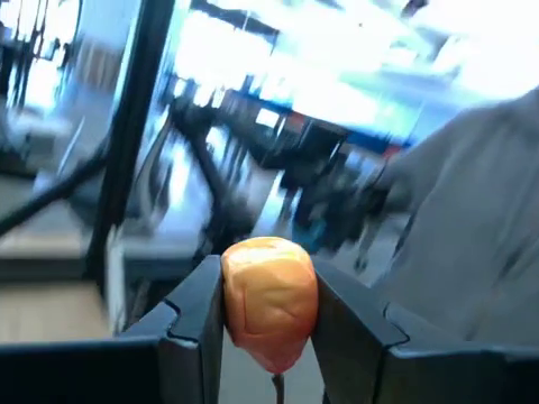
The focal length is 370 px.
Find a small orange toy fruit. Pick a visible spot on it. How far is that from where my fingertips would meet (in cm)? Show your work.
Where the fingertips would meet: at (265, 269), depth ≈ 11.0 cm
Small orange toy fruit: at (270, 296), depth ≈ 8.7 cm
Forward = object depth - fingertip depth = 8.7 - 11.0 = -2.3 cm
Right of the fingertips ≈ -0.1 cm
Down from the fingertips ≈ 0.3 cm
Distance = sqrt(forward^2 + right^2 + down^2) = sqrt((-2.3)^2 + (-0.1)^2 + 0.3^2) = 2.3 cm
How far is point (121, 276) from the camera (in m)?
0.58
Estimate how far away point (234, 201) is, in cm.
73.0
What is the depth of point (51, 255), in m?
0.63
